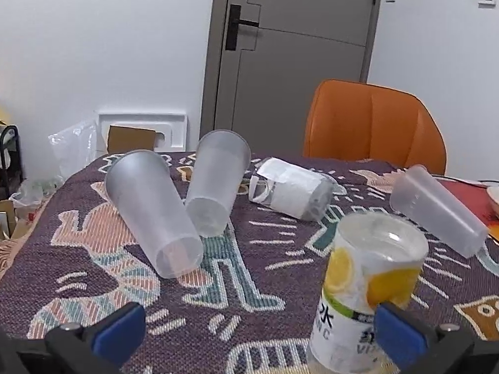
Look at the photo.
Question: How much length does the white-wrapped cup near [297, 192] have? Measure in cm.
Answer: Roughly 11.2 cm.

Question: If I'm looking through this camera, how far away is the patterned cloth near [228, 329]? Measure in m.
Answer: Approximately 0.313 m.

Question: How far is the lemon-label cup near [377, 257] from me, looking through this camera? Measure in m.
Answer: 0.206 m or so.

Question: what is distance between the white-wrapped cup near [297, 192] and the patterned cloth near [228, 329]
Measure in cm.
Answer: Best guess: 22.7 cm.

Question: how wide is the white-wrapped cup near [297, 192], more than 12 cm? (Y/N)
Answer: N.

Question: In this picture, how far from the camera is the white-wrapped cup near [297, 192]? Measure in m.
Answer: It's about 0.483 m away.

